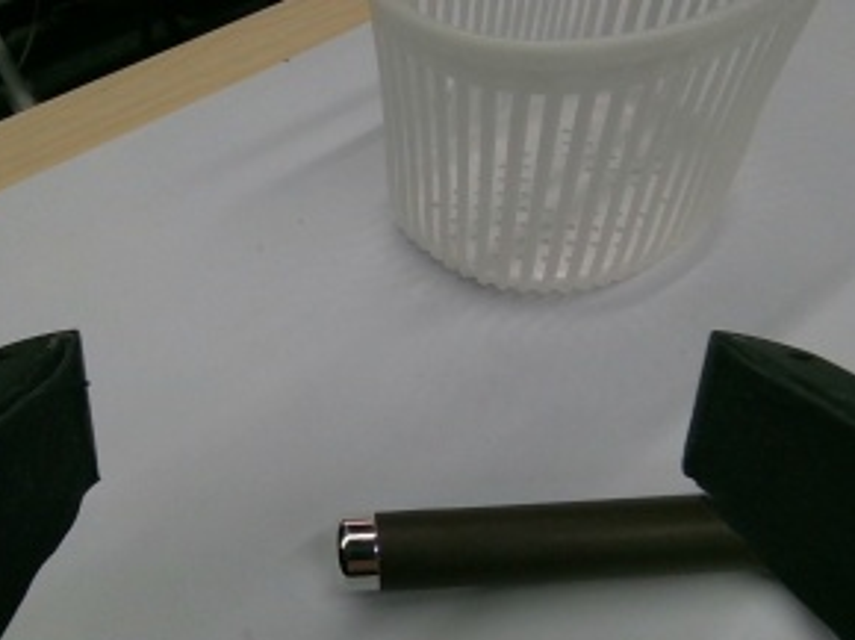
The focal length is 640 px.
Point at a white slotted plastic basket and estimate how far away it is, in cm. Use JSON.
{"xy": [570, 107], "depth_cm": 15.4}
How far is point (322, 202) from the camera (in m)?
0.256
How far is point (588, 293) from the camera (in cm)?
21.5
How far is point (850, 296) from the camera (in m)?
0.204
